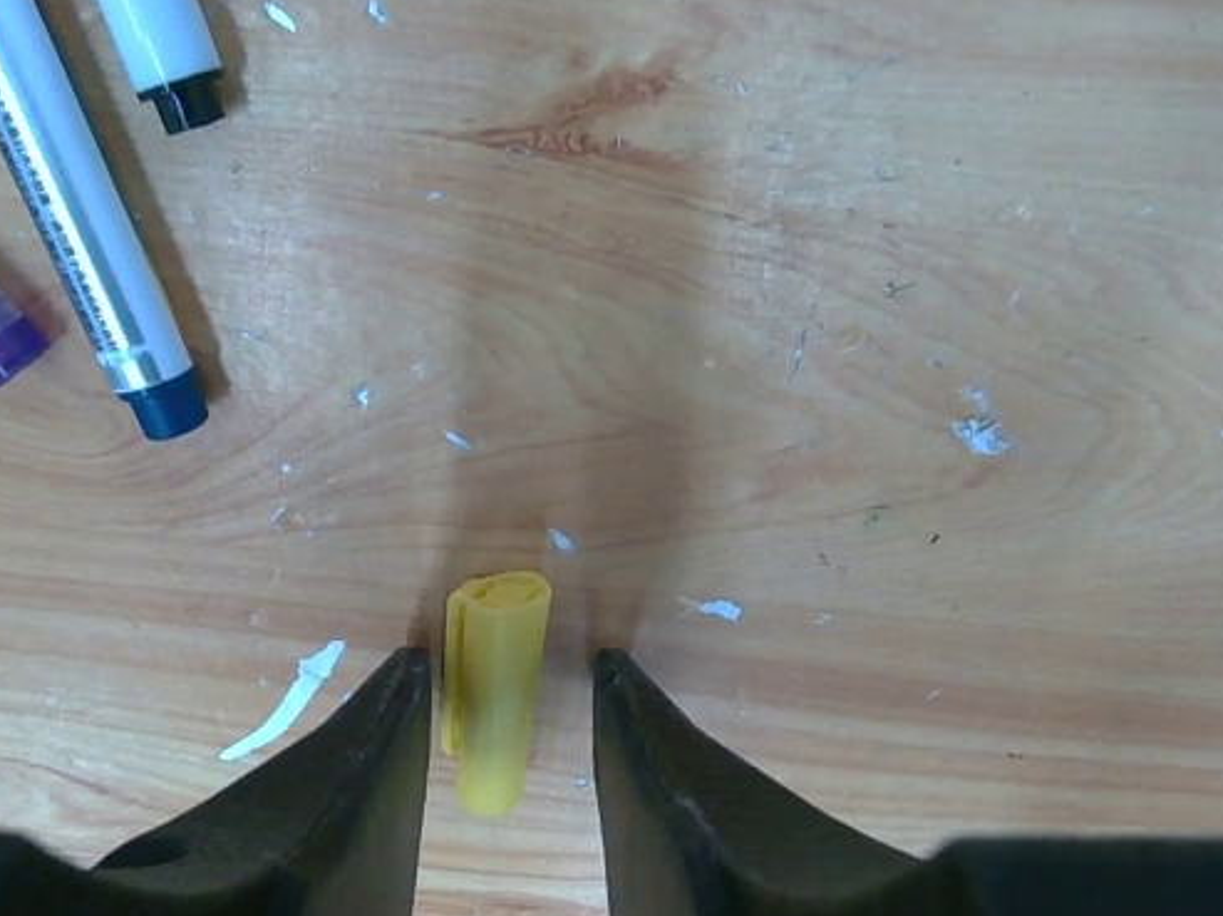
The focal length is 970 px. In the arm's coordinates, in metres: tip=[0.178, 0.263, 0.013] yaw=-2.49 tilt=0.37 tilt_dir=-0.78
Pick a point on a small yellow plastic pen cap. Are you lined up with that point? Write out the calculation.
Small yellow plastic pen cap: at (494, 634)
Going straight down, the gripper lands at: (477, 669)
Gap right in the picture: about 0.003 m
Gap up in the picture: about 0.011 m
Picture right, in the arm's axes = (cos(yaw), sin(yaw)) = (cos(-2.49), sin(-2.49)) = (-0.795, -0.606)
Picture up, in the arm's axes = (-sin(yaw), cos(yaw)) = (0.606, -0.795)
Move = gap right * picture right + gap up * picture up = 0.003 * (-0.795, -0.606) + 0.011 * (0.606, -0.795) = (0.004, -0.011) m
Goal = tip + move = (0.178, 0.263) + (0.004, -0.011) = (0.182, 0.252) m
Distance to move = sqrt(0.004^2 + (-0.011)^2) = 0.012 m
Lined up (within 0.02 m)? 0.012 < 0.02, so yes
